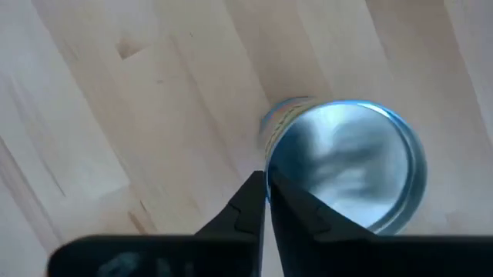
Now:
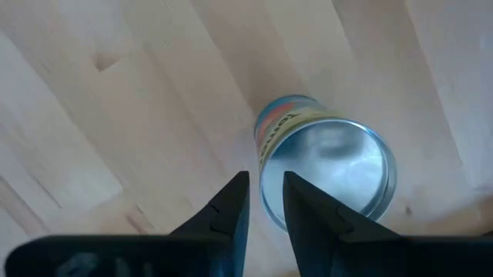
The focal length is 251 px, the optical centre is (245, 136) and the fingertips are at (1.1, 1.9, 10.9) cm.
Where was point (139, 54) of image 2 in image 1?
[163, 45]
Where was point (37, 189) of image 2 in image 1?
[45, 175]
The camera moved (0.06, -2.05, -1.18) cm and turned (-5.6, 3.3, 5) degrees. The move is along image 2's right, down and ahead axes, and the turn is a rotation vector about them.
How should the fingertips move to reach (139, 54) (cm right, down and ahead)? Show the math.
Same point in image 1: (163, 45)
Lens distortion: small
With the camera's turn undone = (163, 45) rotated by (5.6, -3.3, -5) degrees = (134, 23)
Shift in y = 23 - 54 = -31 px
Pixels from centre = 23 - 136 = -113 px
Depth = (focal length × move down - pixels from centre × move ahead) / shift = (251 × (-2.05) - (-113) × (-1.18)) / (-31) = (-514.55 - 133.34) / (-31) = -647.89 / (-31) = 20.9 cm
Right of the camera ≈ -8.9 cm
Down from the camera ≈ -7.0 cm
From the fingertips = (right, down, depth) - fingertips = (-8.9, -7.0, 20.9) - (1.1, 1.9, 10.9) = (-10.0, -8.9, 10.0) cm
Between the fingers? no
